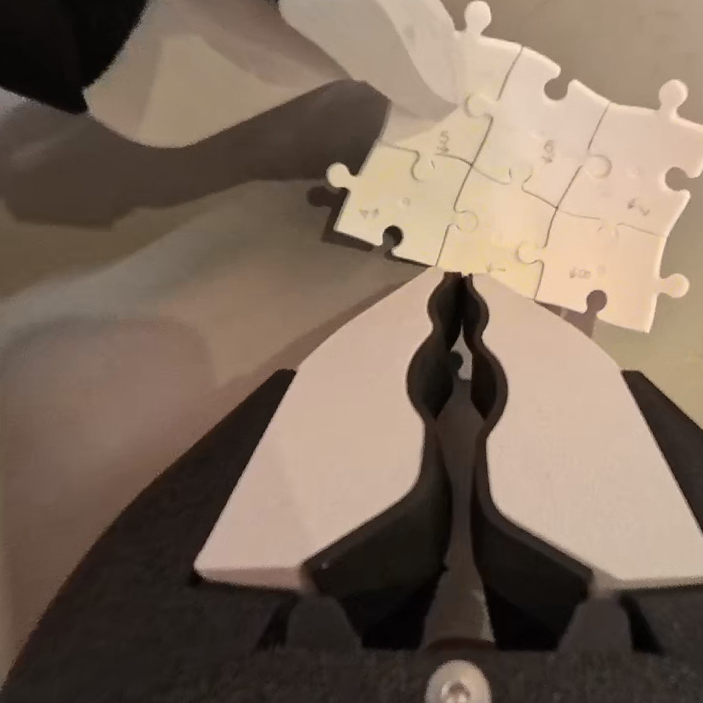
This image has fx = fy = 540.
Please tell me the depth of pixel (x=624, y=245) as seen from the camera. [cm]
roughly 12.2 centimetres

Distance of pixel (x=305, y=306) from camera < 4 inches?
no

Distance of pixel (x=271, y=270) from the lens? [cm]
roughly 15.1 centimetres

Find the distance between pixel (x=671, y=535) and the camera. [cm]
roughly 6.2 centimetres

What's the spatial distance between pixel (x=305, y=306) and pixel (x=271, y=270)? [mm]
roughly 13 millimetres

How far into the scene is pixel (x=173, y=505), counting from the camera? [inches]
roughly 3.1 inches

